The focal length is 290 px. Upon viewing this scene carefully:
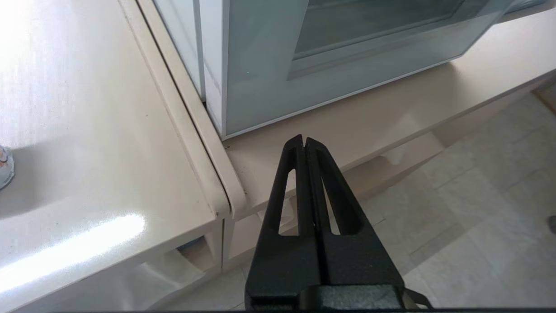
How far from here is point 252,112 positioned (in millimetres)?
280

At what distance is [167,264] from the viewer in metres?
0.626

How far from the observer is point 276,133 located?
33.0cm

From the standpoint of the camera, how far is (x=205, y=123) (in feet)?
0.962

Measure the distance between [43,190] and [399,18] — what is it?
36.1 cm

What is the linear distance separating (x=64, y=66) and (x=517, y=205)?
1.729m

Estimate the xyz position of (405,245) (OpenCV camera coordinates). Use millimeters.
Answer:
(517, 361, 1184)

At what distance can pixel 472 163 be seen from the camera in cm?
140.0

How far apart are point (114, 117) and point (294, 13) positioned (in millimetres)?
219

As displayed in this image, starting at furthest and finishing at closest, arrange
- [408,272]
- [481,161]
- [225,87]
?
[481,161] > [408,272] > [225,87]

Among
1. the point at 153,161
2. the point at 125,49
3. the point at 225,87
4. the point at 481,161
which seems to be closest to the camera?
the point at 225,87

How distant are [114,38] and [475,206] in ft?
4.905

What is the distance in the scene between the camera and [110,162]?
0.283 metres

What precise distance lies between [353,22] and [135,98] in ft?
0.774

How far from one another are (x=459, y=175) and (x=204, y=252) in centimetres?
122.4

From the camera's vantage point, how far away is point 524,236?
129.4 centimetres

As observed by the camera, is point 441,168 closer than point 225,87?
No

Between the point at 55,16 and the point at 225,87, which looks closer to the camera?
the point at 225,87

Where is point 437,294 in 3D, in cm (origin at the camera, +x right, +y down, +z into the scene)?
(62.4, 54.0, 113.0)

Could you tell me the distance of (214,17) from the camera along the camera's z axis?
0.179m

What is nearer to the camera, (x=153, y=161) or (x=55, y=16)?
(x=153, y=161)

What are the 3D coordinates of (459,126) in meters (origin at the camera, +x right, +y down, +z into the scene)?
(0.574, -0.094, 0.926)

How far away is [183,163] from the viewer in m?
0.294
